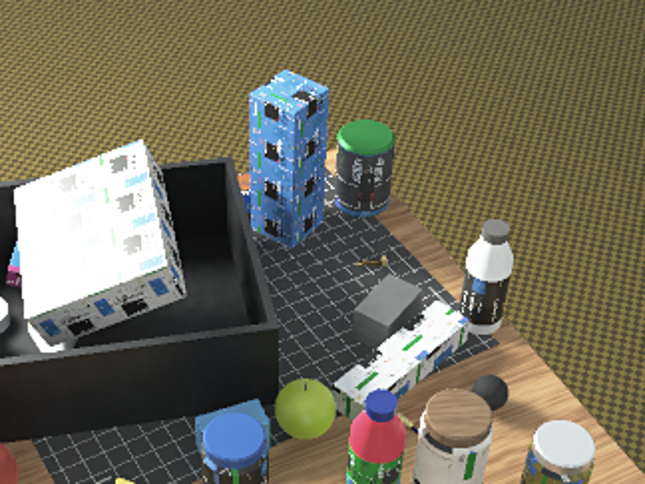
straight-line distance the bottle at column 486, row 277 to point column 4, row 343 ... 56 cm.
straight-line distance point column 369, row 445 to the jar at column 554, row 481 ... 18 cm.
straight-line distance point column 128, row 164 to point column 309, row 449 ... 37 cm.
